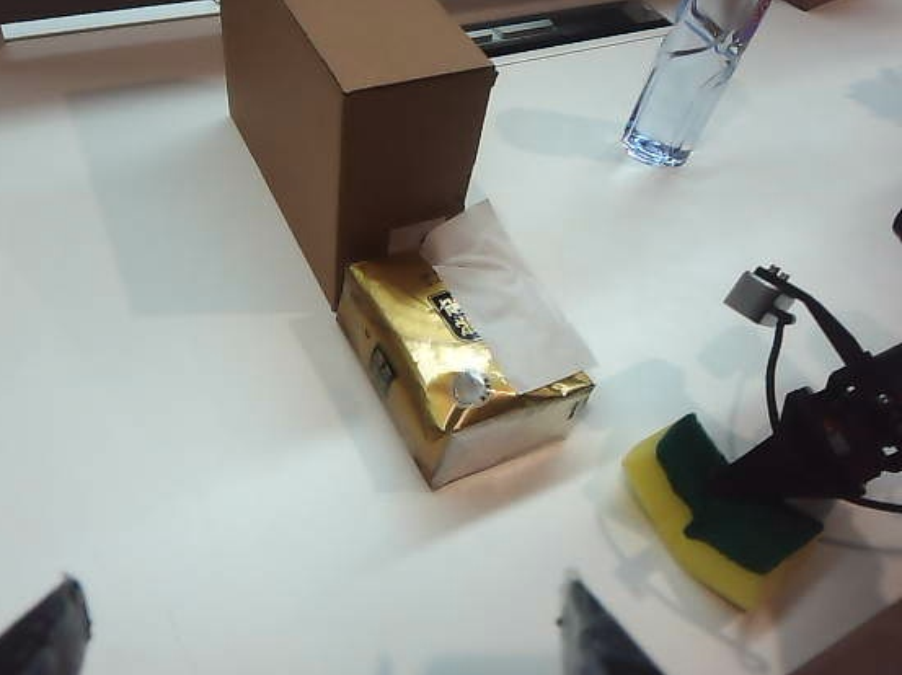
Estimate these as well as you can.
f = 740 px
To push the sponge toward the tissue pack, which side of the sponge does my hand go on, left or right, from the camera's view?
right

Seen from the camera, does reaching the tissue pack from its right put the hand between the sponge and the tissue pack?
yes

